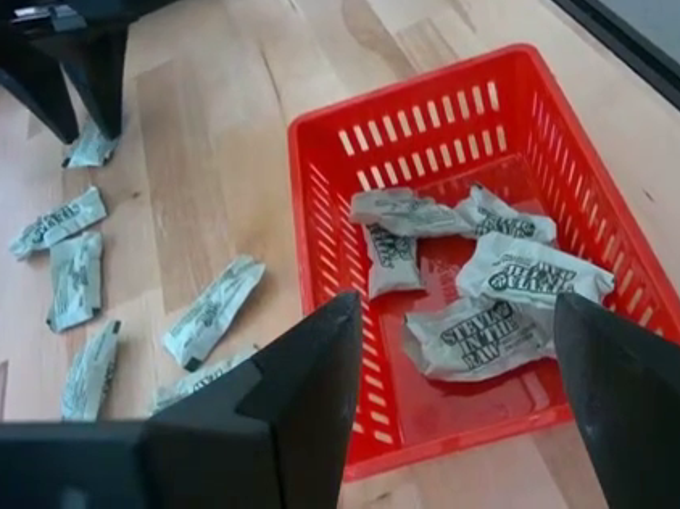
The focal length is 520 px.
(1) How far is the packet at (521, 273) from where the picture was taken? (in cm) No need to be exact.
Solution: It's 20 cm away.
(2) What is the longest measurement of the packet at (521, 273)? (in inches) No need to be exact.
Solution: Somewhere around 2 in.
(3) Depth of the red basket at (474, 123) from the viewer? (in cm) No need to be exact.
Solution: Looks like 24 cm.
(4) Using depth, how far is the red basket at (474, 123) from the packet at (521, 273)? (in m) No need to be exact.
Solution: Around 0.08 m.
